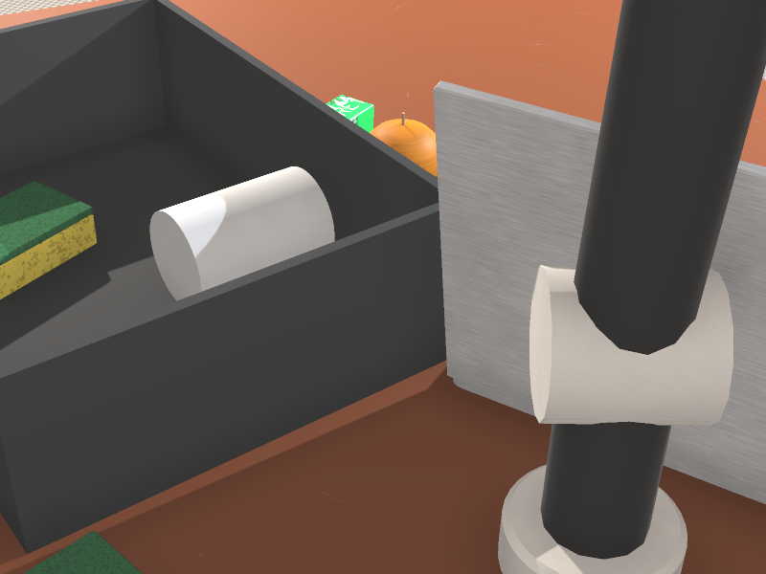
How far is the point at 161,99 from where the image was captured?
3.350 ft

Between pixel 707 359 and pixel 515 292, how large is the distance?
16.9 cm

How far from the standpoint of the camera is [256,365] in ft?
2.218

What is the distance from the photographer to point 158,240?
0.795 m

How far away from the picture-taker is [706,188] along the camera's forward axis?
1.509 ft

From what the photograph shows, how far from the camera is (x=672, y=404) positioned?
1.737 ft

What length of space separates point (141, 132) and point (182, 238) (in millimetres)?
296

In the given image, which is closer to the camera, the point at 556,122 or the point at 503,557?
the point at 556,122

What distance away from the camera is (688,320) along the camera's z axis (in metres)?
0.516

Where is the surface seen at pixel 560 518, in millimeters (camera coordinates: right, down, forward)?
(89, 116, 596)

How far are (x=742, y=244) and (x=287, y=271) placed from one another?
24.1 cm

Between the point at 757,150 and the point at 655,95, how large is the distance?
0.635 meters

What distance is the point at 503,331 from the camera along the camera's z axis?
70.0 cm

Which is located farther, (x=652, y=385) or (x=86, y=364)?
(x=86, y=364)

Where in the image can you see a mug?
(239, 231)

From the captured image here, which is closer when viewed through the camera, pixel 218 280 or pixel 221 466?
pixel 221 466

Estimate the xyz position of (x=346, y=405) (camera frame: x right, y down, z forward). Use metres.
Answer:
(-0.023, 0.074, 0.742)

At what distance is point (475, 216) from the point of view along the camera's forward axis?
0.649m
